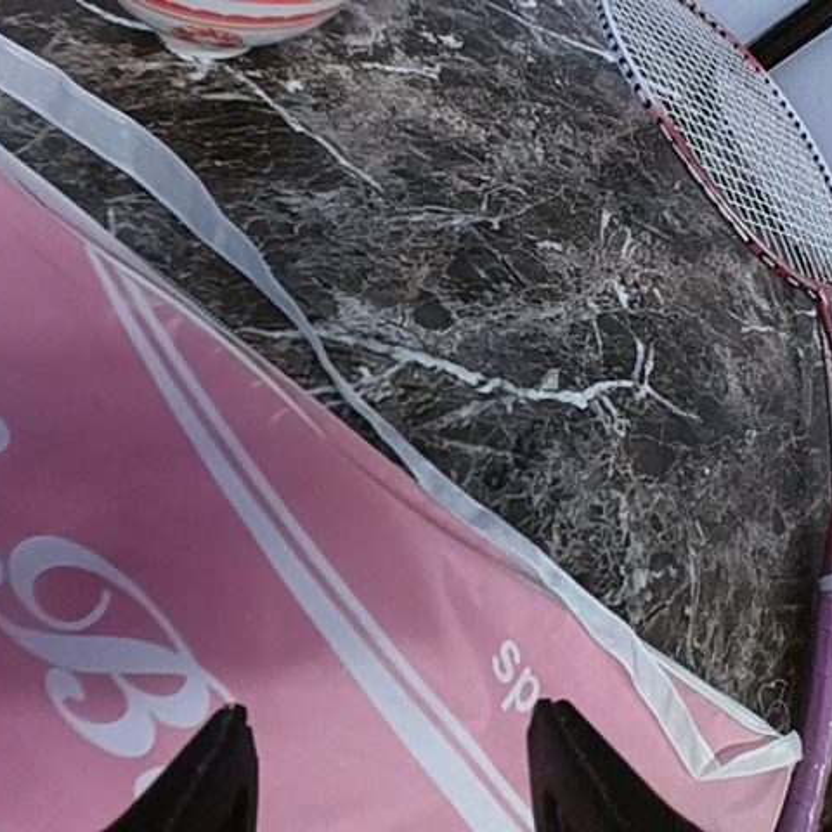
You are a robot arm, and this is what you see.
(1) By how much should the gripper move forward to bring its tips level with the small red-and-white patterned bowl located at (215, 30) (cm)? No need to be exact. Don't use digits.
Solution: Fifteen centimetres
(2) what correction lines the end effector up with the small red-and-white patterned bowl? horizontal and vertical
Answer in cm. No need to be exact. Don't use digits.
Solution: Left by six centimetres, up by fourteen centimetres
